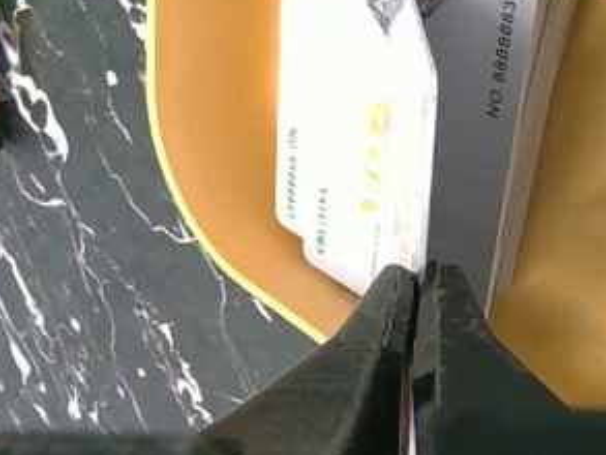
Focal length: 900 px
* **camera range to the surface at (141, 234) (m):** 0.342
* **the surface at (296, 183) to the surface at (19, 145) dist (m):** 0.214
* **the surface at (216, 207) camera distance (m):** 0.225
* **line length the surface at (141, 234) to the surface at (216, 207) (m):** 0.124
